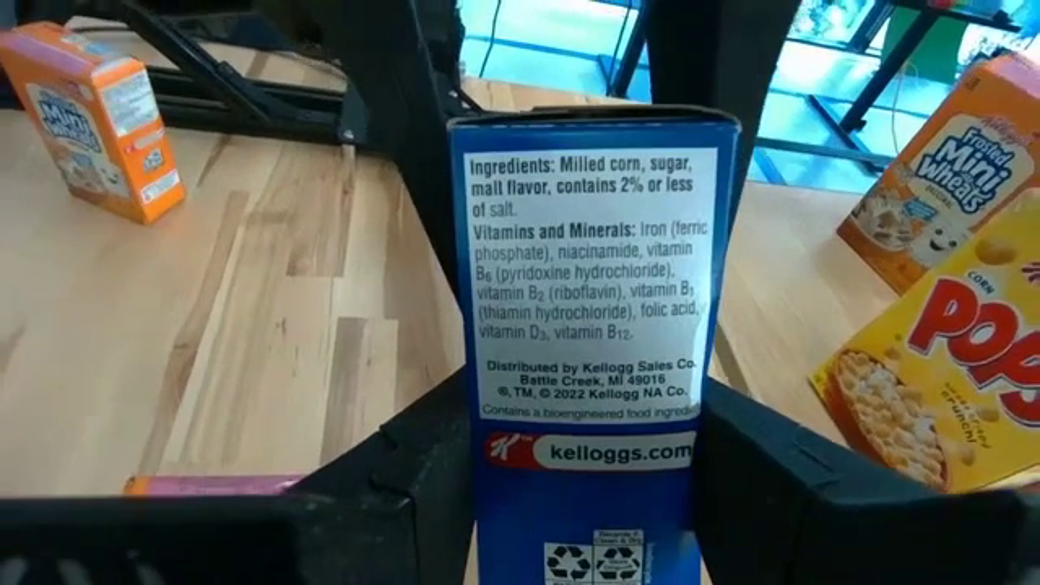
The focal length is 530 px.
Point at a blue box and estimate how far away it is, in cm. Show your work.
Position in the image: (589, 309)
Edge pixels: (467, 346), (710, 346)
Span in the image = 710 − 467 = 243 px
Actual span ≈ 3.8 cm
Distance = focal length × actual span ÷ span in the image = 530 × 3.8 ÷ 243 = 8.3 cm
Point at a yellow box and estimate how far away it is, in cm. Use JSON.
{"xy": [941, 374], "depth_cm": 20.2}
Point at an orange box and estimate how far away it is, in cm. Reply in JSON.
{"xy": [95, 111], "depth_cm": 34.5}
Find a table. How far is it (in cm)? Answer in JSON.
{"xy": [244, 325], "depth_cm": 37.8}
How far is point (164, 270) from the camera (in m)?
0.393
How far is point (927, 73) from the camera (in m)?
3.123
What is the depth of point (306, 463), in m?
0.325
